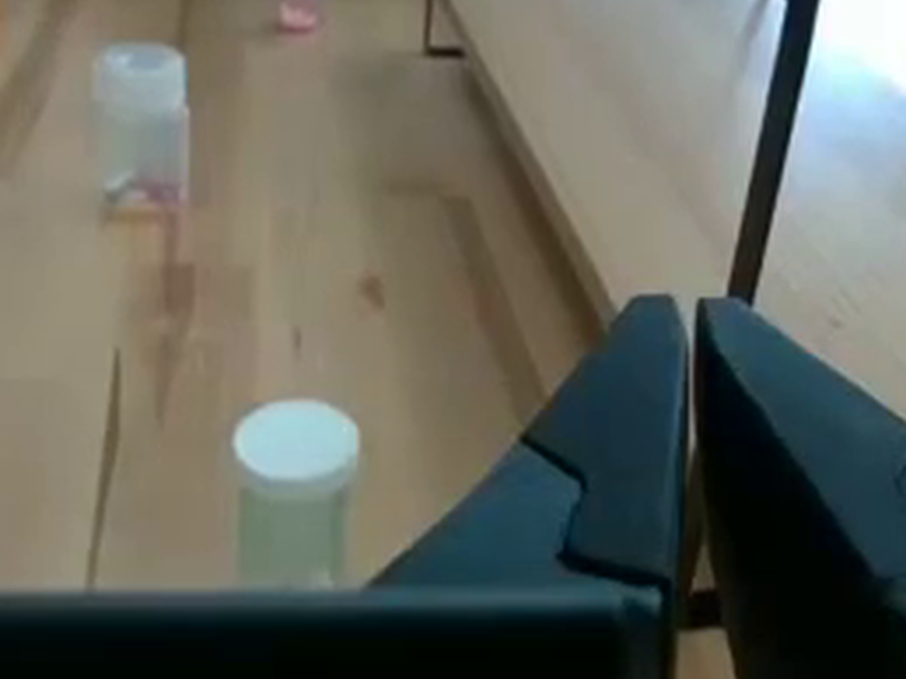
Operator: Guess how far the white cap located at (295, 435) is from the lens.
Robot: Maybe 9.7 inches.
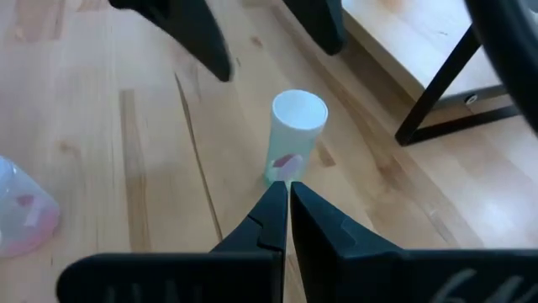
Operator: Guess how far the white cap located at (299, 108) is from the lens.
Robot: Maybe 5.0 inches.
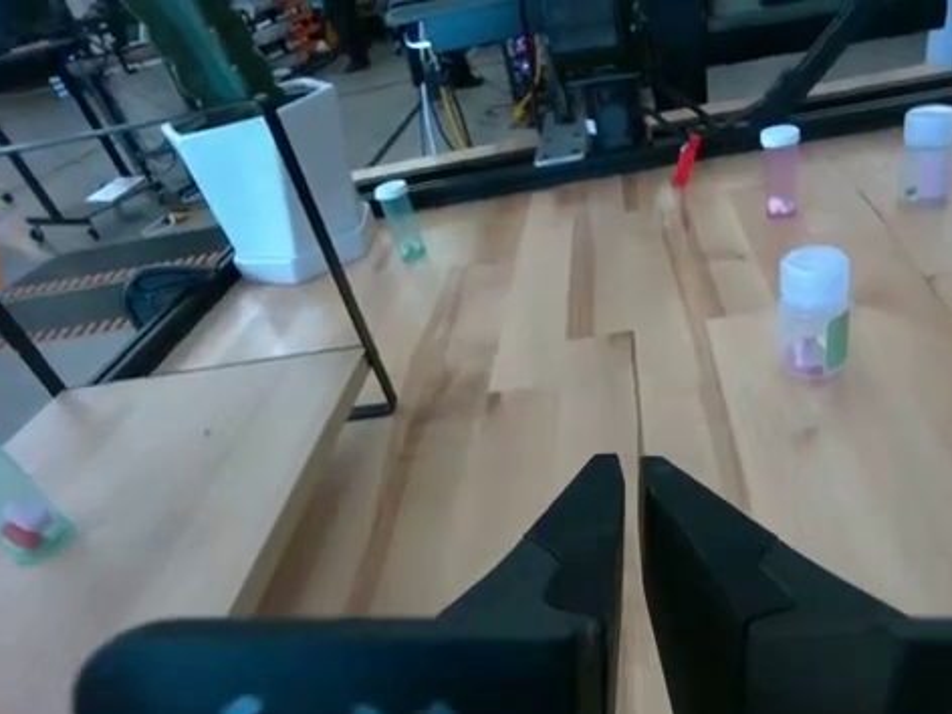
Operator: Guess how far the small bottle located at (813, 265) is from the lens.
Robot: Maybe 12.2 inches.
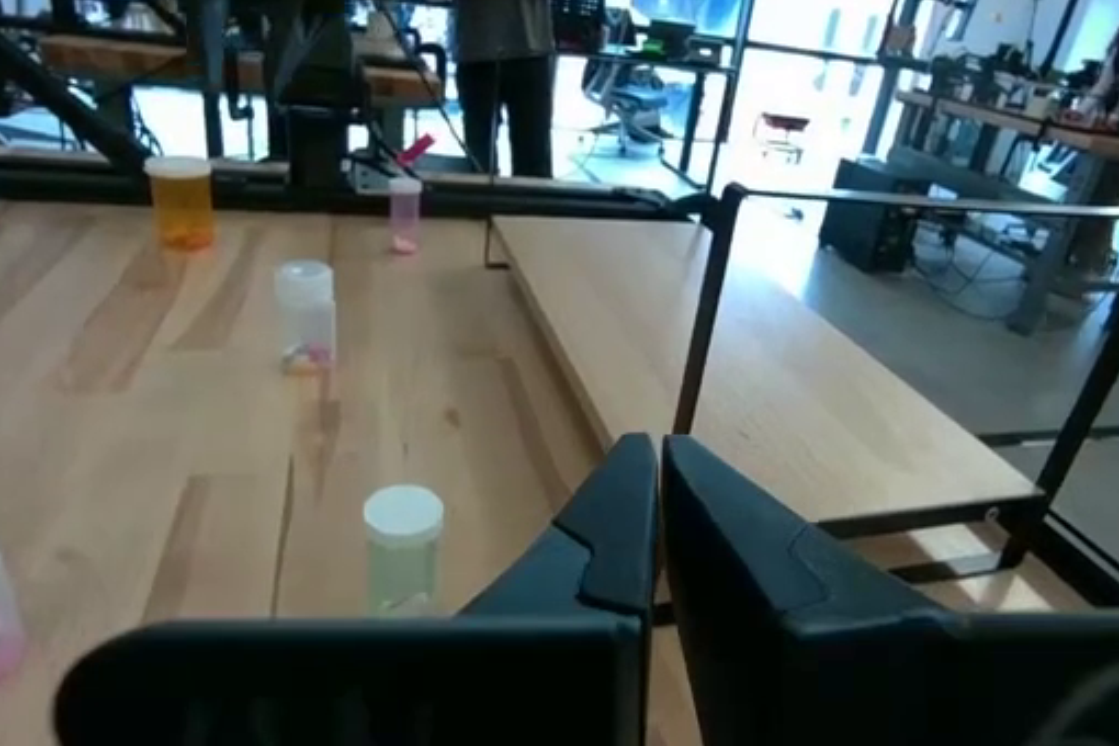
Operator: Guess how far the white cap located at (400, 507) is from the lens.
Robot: Maybe 9.6 inches.
